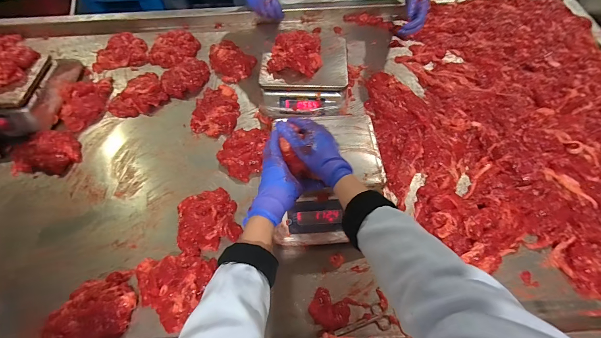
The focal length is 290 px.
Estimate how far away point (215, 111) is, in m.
0.791
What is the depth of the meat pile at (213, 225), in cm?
62.7
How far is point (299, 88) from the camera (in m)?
0.730
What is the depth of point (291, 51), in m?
0.694
